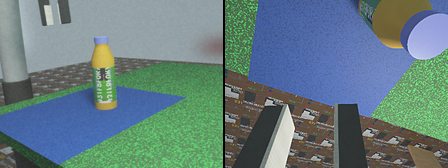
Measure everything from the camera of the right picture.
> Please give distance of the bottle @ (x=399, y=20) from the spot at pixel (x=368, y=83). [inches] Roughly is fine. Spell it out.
eight inches
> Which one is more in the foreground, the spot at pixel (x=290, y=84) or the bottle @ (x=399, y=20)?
the bottle @ (x=399, y=20)
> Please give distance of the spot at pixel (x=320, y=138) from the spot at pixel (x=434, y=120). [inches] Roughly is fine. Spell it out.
fifty-three inches
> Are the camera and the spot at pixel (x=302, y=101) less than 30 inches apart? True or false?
false
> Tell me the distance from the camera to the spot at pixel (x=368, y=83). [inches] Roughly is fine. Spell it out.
twelve inches
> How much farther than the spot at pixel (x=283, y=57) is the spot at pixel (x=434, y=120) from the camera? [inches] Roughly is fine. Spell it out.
four inches
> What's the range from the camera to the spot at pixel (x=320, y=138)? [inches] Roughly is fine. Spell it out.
sixty-one inches
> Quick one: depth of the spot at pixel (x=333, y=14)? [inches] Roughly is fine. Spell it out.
nine inches
